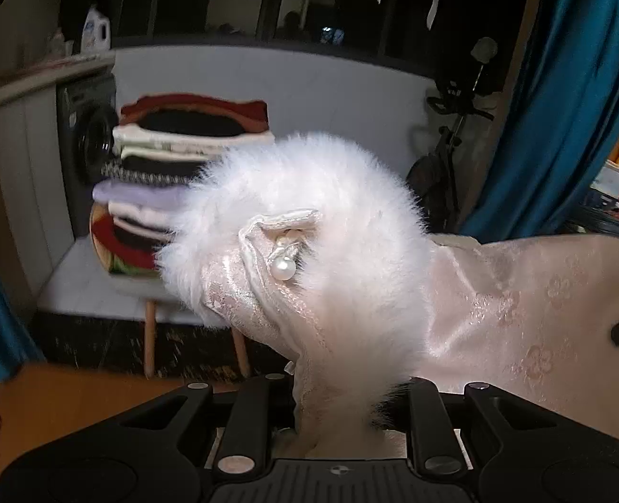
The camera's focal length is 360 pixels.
ok so the teal curtain at [575, 96] and the spot at [404, 41], which one is further away from the camera in this shot
Reply in plain English. -> Farther: the spot at [404, 41]
ok so the spot at [553, 38] and the spot at [311, 133], which one is further away from the camera in this shot
Reply in plain English. -> Farther: the spot at [311, 133]
ok so the spot at [220, 67] and the spot at [82, 122], which one is further away from the camera in this shot
Reply in plain English. -> Farther: the spot at [220, 67]
Depth to the spot at [134, 13], please. Reply in plain English. -> About 1.65 meters.
